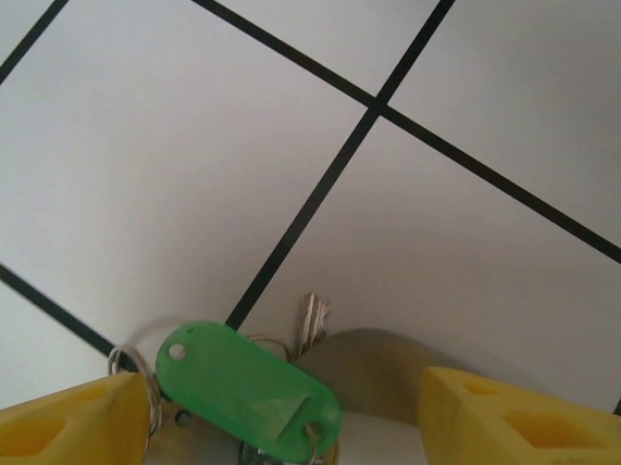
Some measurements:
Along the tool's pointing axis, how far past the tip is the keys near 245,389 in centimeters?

0.7

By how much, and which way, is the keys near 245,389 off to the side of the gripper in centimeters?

left: 0.9

